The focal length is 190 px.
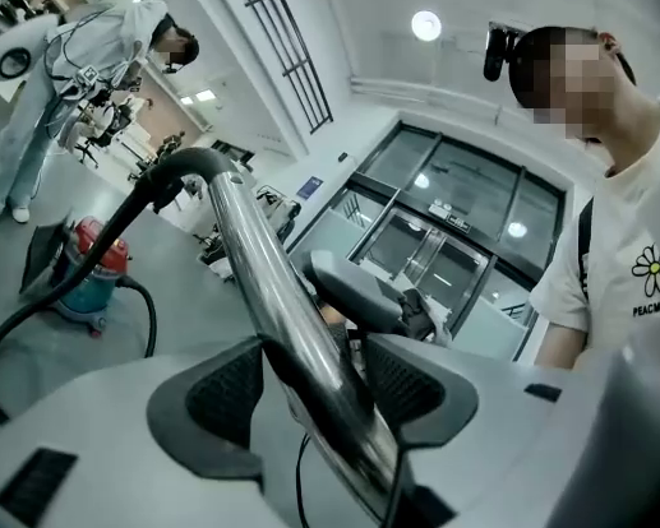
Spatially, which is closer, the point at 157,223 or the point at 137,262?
the point at 137,262

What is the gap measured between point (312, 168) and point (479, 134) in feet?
10.251

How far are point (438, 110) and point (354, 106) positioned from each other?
1.829 metres

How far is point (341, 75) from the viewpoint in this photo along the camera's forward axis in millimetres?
2954

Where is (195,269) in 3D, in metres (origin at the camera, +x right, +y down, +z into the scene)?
(-1.590, 0.098, 2.014)

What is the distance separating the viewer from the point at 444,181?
9.463ft

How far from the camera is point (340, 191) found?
10.797ft

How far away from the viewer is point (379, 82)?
9.595ft

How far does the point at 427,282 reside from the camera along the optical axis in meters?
2.452

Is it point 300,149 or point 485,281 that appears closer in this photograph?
point 485,281

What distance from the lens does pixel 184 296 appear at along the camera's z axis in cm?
143.2

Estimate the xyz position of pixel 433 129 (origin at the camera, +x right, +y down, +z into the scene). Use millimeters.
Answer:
(2106, -2613, 3070)

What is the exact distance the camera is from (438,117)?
109.76 inches

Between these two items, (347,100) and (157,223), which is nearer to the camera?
(157,223)

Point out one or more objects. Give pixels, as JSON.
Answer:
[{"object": "canister", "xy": [90, 296]}, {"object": "wand", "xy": [282, 302]}]

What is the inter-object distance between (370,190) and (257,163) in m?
2.651

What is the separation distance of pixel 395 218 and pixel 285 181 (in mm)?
2061

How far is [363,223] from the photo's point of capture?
3004 millimetres
